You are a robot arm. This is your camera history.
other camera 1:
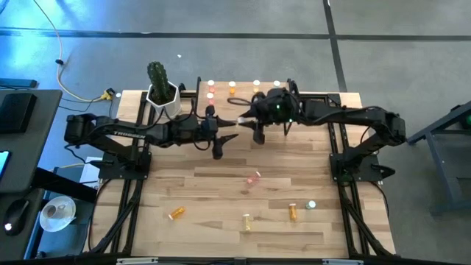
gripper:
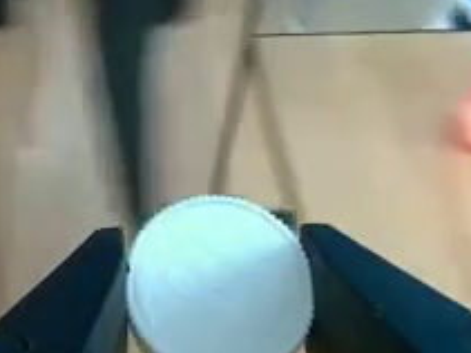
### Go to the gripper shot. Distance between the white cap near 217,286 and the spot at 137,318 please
1.1 cm

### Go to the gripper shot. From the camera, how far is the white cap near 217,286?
9.8 cm

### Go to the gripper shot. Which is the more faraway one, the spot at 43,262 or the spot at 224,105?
the spot at 224,105

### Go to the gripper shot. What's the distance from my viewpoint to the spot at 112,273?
8.8 cm

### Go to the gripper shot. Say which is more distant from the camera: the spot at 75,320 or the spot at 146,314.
the spot at 146,314

